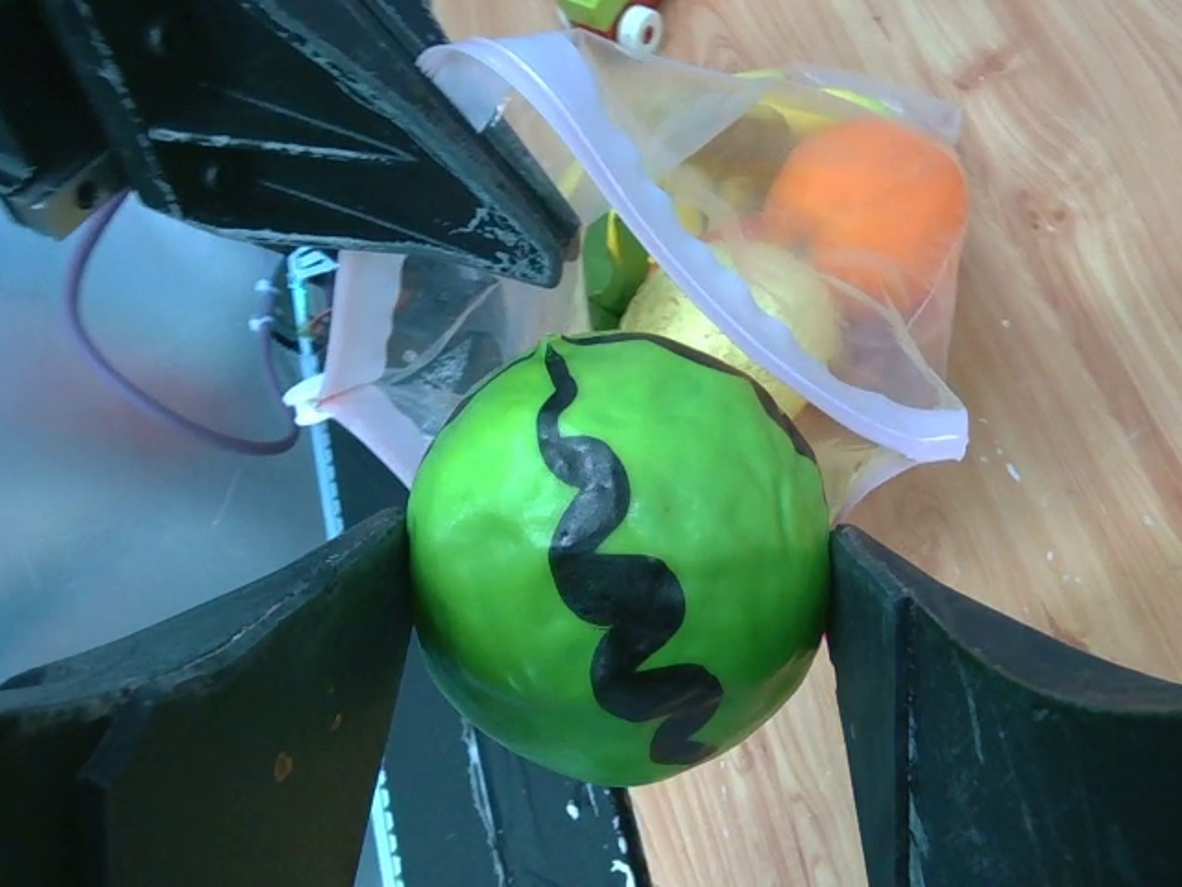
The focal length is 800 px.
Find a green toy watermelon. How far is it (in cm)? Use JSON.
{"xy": [617, 509], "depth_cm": 11.5}
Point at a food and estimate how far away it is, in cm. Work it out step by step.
Location: (868, 194)
Edges: (790, 153), (953, 248)
Apparent size = √((953 − 790)² + (248 − 153)²) = 189 px
Real size ≈ 6.7 cm
Depth = focal length × real size / apparent size = 800 × 6.7 / 189 = 28.4 cm
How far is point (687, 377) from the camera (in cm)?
12.8
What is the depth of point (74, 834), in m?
0.06
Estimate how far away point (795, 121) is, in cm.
28.3
